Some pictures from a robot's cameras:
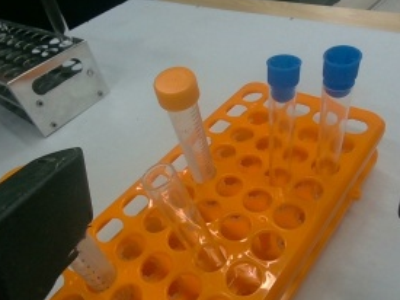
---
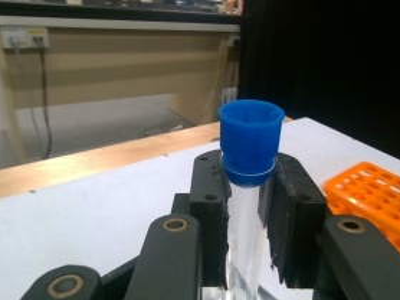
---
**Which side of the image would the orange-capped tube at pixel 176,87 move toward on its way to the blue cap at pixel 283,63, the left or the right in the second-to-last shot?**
right

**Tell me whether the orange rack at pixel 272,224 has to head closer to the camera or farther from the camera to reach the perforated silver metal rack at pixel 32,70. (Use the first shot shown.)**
farther

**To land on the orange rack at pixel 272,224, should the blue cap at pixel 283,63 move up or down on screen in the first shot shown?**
down

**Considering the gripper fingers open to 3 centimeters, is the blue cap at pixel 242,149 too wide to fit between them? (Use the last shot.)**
no

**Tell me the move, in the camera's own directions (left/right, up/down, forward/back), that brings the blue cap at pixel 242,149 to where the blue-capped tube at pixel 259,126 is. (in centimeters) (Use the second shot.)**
right: 0.4 centimeters, then up: 0.6 centimeters, then back: 0.5 centimeters

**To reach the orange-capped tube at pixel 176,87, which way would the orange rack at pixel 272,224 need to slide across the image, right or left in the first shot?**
left

